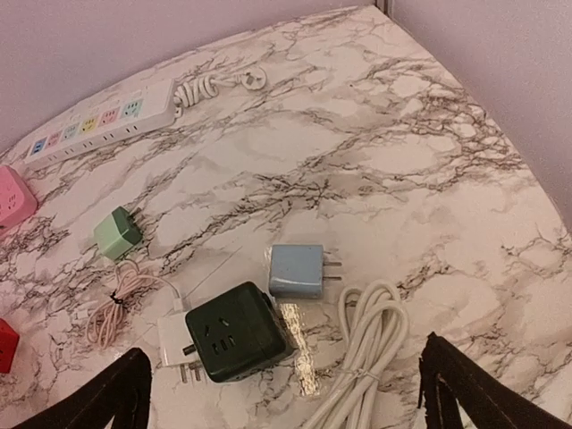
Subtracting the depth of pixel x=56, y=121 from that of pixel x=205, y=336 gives -30.1 centimeters.
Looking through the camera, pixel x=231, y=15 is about 47.2 centimeters away.
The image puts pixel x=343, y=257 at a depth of 26.4 centimeters.
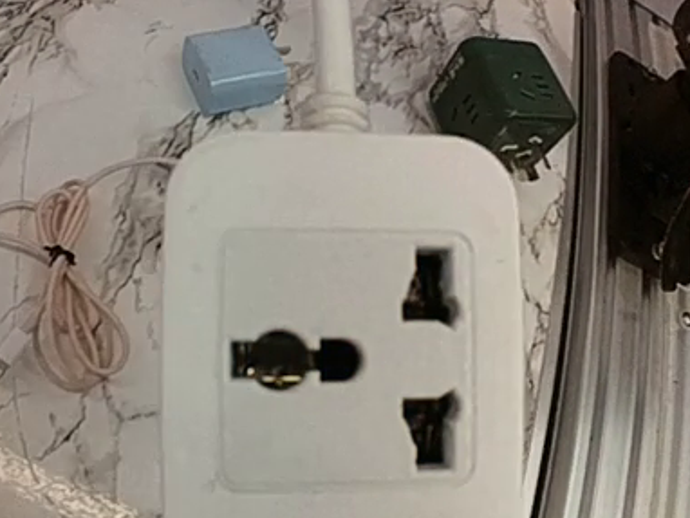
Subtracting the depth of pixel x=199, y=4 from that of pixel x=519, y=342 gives -25.9 centimeters.
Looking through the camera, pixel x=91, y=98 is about 28.9 centimeters away.
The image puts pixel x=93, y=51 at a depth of 30.1 centimeters.
